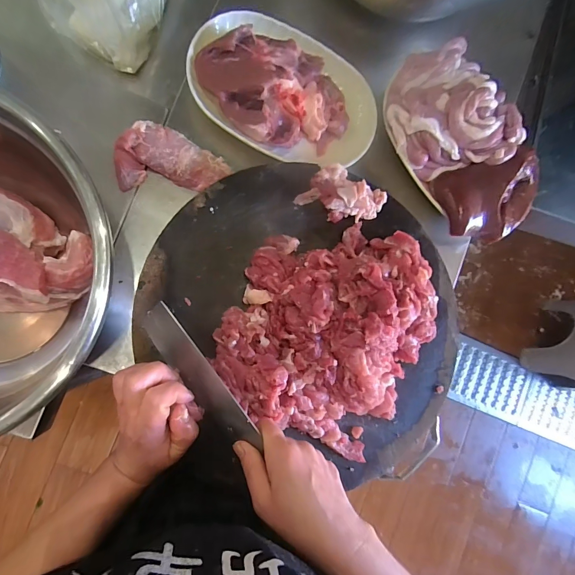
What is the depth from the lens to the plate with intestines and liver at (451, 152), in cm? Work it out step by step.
Opposite edges: (407, 57), (520, 224)
Actual span across the view ≈ 23.2 cm
Span in the image = √((520 − 407)² + (224 − 57)²) = 202 px
Focal length ≈ 340 px
Depth = focal length × actual span ÷ span in the image = 340 × 23.2 ÷ 202 = 39.0 cm
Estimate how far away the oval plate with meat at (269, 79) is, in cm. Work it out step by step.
Opposite edges: (191, 41), (371, 144)
Actual span across the view ≈ 23.1 cm
Span in the image = √((371 − 191)² + (144 − 41)²) = 207 px
Depth = focal length × actual span ÷ span in the image = 340 × 23.1 ÷ 207 = 37.9 cm
